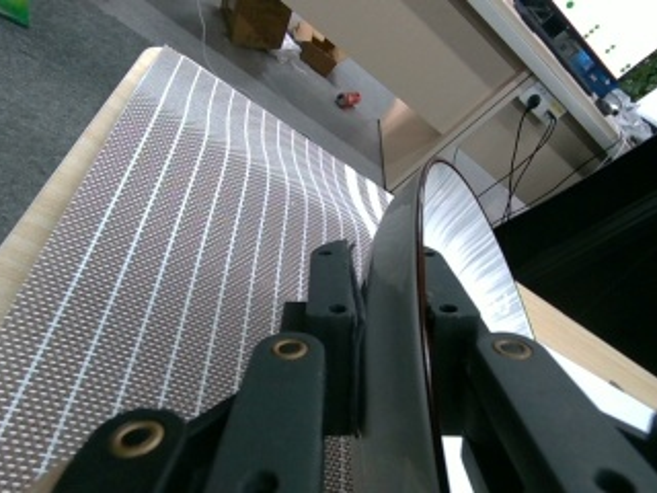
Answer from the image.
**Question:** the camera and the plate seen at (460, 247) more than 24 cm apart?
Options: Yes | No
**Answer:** No

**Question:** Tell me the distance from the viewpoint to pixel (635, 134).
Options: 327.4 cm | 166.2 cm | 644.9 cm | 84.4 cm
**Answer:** 166.2 cm

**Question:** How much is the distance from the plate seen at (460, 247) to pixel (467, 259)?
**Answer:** 0.7 cm.

